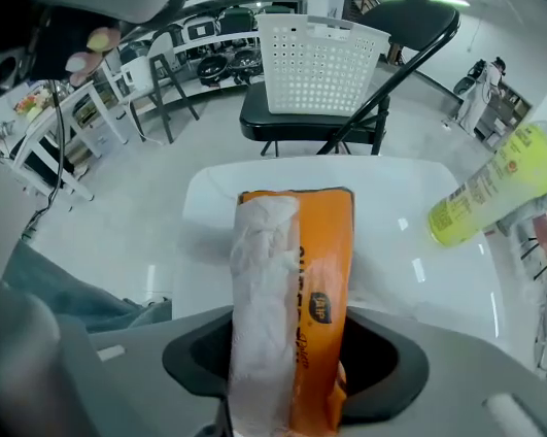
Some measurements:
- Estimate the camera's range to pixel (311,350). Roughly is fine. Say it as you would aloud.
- Six centimetres
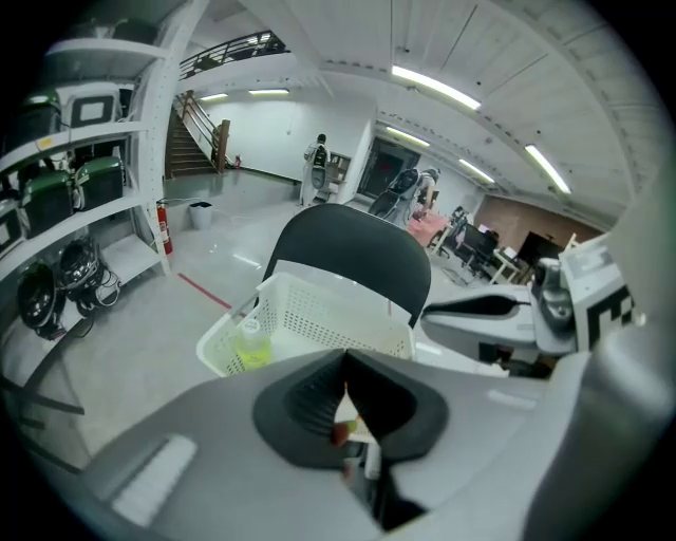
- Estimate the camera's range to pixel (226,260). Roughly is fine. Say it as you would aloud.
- One hundred nineteen centimetres
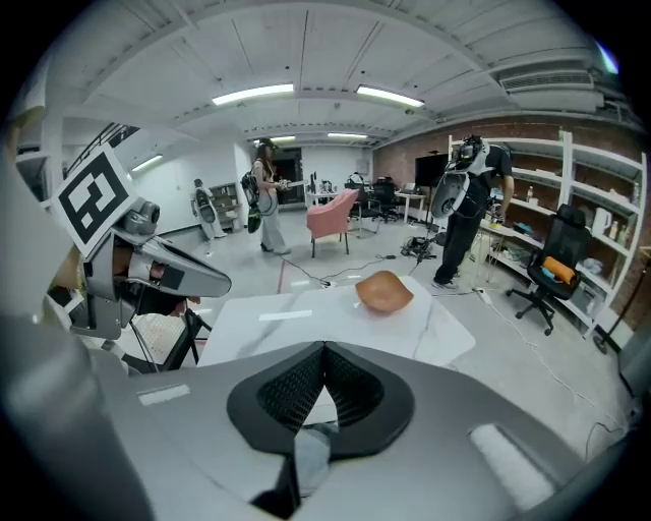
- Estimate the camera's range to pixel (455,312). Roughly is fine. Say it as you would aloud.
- One hundred five centimetres
